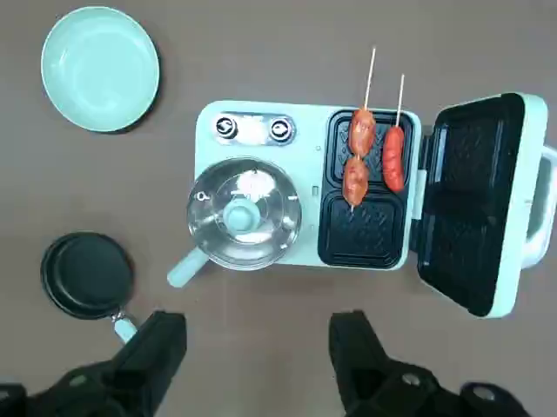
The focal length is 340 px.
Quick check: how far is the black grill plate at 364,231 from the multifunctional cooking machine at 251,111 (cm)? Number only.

26.1

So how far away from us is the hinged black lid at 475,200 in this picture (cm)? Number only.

40.5

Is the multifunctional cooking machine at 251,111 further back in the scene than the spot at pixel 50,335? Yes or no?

no

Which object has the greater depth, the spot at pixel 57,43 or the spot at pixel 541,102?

spot at pixel 57,43

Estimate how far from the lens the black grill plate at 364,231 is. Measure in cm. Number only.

54.3

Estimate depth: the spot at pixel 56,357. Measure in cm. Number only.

65.8

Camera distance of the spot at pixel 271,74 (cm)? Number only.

57.2

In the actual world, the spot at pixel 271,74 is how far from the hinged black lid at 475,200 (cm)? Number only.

37.5

